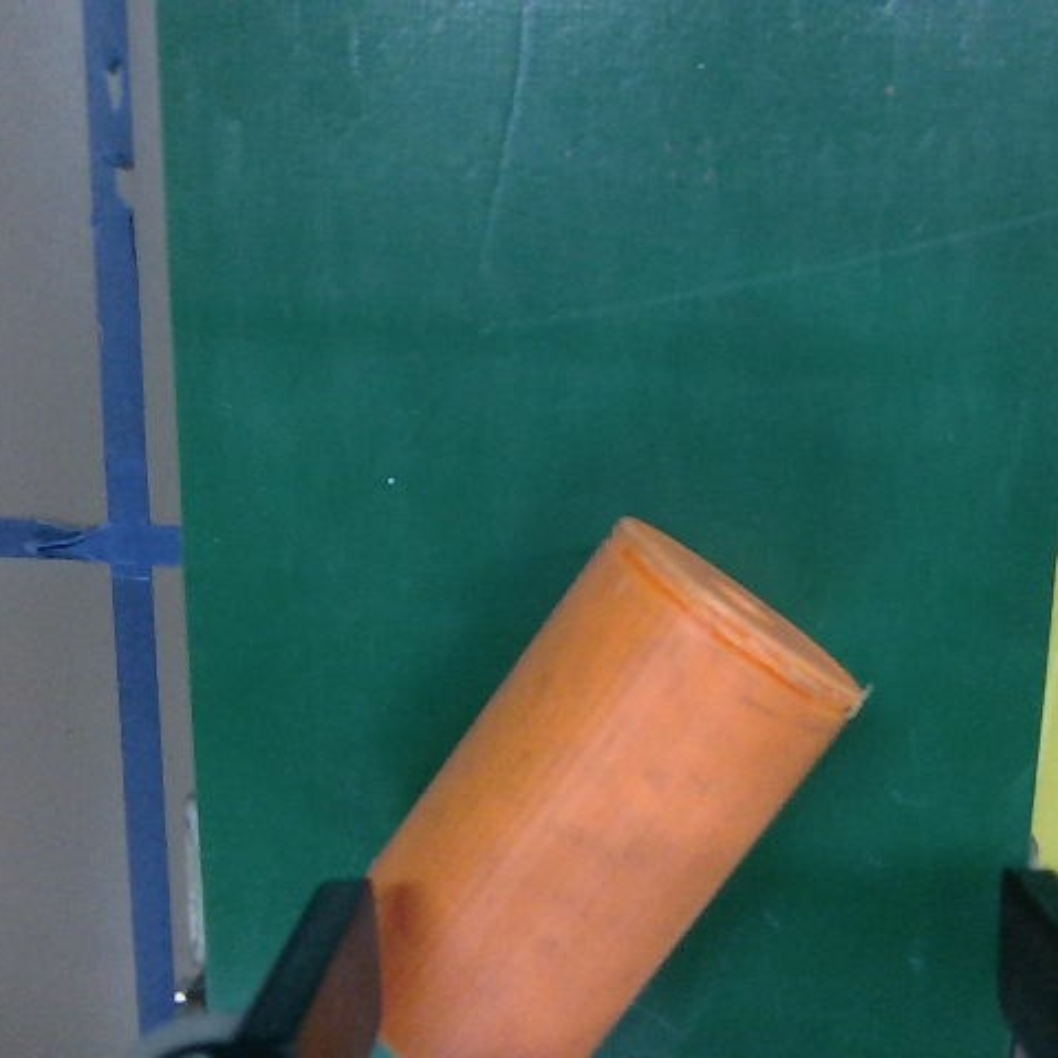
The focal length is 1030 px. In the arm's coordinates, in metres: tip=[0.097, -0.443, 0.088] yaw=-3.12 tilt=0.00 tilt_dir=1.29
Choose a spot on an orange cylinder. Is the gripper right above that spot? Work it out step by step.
Orange cylinder: at (668, 710)
Where the gripper would land: (681, 898)
Error right in the picture ≈ -0.003 m
Error up in the picture ≈ 0.036 m
Picture right, in the arm's axes = (cos(yaw), sin(yaw)) = (cos(-3.12), sin(-3.12)) = (-1.000, -0.022)
Picture up, in the arm's axes = (-sin(yaw), cos(yaw)) = (0.022, -1.000)
Move = error right · picture right + error up · picture up = -0.003 · (-1.000, -0.022) + 0.036 · (0.022, -1.000) = (0.004, -0.036) m
New position = tip + move = (0.097, -0.443) + (0.004, -0.036) = (0.101, -0.479) m
Length of the move = √(0.004² + (-0.036)²) = 0.036 m
Lined up (within 0.02 m)? 0.036 ≥ 0.02, so no
